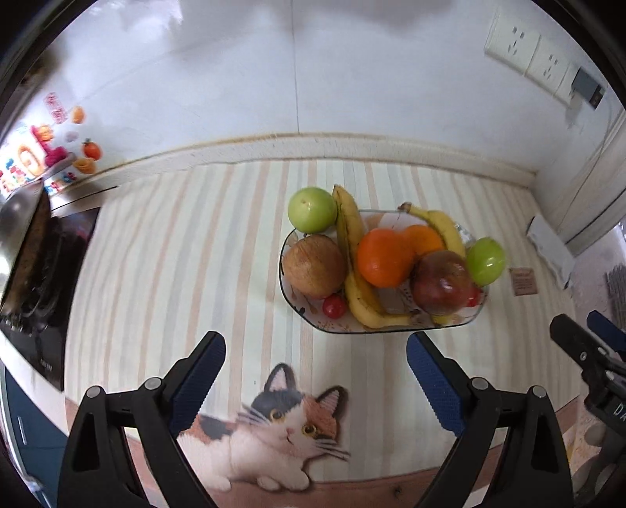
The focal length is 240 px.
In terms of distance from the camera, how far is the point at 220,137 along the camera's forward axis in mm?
352

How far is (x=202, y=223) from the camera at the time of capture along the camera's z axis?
0.338 metres

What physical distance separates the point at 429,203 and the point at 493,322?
21.4cm

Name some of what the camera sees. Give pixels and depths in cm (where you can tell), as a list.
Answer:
- black stove (43, 281)
- brown round fruit (315, 266): 22.9 cm
- red apple (442, 283): 19.4 cm
- glass plate (305, 313)

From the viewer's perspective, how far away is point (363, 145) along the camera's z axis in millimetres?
365

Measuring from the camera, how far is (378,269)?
224mm

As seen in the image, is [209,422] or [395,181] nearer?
[209,422]

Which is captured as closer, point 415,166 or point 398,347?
point 398,347

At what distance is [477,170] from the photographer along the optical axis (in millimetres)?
382

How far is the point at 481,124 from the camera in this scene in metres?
0.294

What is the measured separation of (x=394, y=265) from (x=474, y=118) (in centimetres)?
32.8

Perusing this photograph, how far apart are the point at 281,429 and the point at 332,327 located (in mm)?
135

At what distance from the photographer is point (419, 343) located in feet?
0.323

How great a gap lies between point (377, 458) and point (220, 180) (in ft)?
1.552

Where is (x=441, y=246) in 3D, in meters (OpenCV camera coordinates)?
(0.150, -0.022, 0.258)

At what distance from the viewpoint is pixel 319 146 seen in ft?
1.210

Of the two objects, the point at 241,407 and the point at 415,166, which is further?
the point at 415,166

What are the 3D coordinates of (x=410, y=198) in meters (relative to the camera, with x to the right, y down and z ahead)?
(0.154, -0.109, 0.357)
